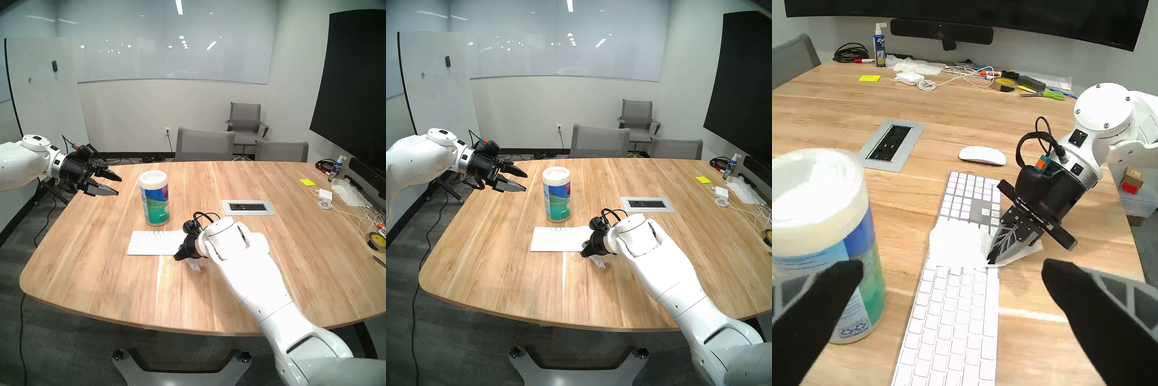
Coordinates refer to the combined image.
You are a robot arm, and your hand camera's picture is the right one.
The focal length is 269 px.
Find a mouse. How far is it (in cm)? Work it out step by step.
Location: (982, 154)
Edges: (959, 152), (1006, 158)
Span in the image = sqrt((1006 - 959)^2 + (158 - 152)^2) = 47 px
Physical span ≈ 11.4 cm
Depth = focal length * physical span / span in the image = 269 * 11.4 / 47 = 65.2 cm
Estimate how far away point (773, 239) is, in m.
0.179
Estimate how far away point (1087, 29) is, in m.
1.007
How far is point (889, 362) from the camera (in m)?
0.299
